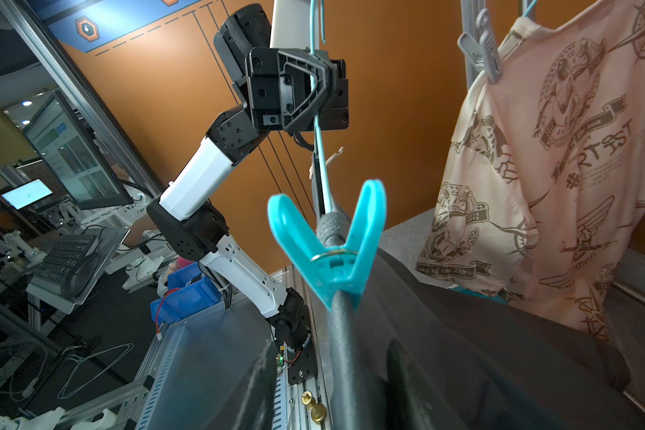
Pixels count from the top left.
Sweeping a sheet leftward across the whole view, which ends up covered last: the blue clothespin at <335, 268> or the grey clothespin at <481, 52>?
Answer:
the blue clothespin
If both were the same real size, which would look smaller in the photo: the grey clothespin at <481, 52> or the blue clothespin at <335, 268>?
Answer:
the grey clothespin
Working leftmost-first in the camera view, which should be grasped before the other, the grey clothespin at <481, 52> or the blue clothespin at <335, 268>?
Answer:
the blue clothespin
If the photo is revealed on screen with a downward wipe, which of the blue clothespin at <335, 268> or the grey clothespin at <481, 52> shows up first?
Answer:
the grey clothespin
If the camera faces along -z, as in OpenGL, which would have the larger z coordinate, the blue clothespin at <335, 268> or the grey clothespin at <481, 52>?
Answer:
the blue clothespin
